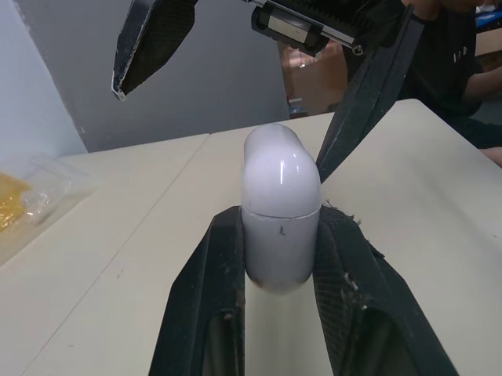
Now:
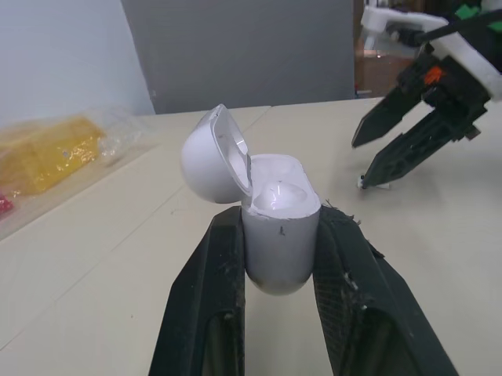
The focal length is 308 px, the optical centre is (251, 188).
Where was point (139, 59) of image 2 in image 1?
[60, 100]
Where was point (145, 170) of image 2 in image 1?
[81, 221]
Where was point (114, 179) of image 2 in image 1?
[45, 239]
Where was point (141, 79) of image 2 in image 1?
[66, 120]
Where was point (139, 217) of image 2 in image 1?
[78, 279]
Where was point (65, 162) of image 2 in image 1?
out of view
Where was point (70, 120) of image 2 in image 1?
out of view
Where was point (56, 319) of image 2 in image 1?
out of view
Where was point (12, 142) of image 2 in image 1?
out of view
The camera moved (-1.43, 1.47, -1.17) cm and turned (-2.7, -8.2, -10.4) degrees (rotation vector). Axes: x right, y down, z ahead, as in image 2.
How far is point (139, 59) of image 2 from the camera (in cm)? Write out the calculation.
Match in image 1: (60, 100)
Lens distortion: small
Corrected for the turn = (60, 100) rotated by (2.7, 8.2, 10.4) degrees = (132, 63)
Disparity in x = 132 − 139 = -7 px, too small to triangulate
Depth by eye ≈ 82.7 cm
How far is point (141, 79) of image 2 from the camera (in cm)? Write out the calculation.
Match in image 1: (66, 120)
Lens distortion: small
Corrected for the turn = (66, 120) rotated by (2.7, 8.2, 10.4) degrees = (135, 83)
Disparity in x = 135 − 141 = -6 px, too small to triangulate
Depth by eye ≈ 85.2 cm
